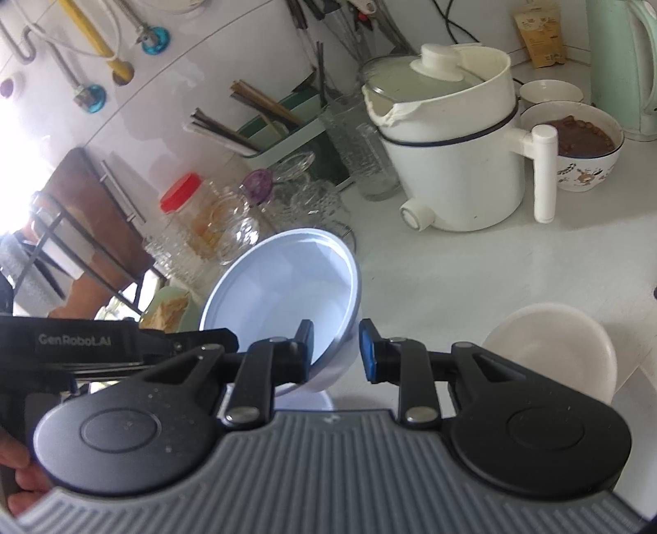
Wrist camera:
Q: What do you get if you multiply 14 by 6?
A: Multiplying 14 by 6 gives 84.
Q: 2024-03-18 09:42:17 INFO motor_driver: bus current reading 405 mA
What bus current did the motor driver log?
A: The motor driver logged a bus current of 405 mA.
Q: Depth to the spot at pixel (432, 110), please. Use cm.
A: 23.1 centimetres
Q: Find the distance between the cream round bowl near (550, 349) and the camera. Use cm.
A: 20.6 centimetres
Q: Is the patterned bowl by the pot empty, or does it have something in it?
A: It has something brown in it
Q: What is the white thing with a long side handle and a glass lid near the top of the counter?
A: It looks like a small white electric cooking pot with a steamer section on top.
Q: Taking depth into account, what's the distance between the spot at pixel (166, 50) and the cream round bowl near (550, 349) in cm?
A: 66.7 centimetres
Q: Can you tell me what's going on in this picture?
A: A black gripper is held over a pale kitchen counter with bowls, a cooking pot, glassware, utensils and a cutting board against a tiled wall.
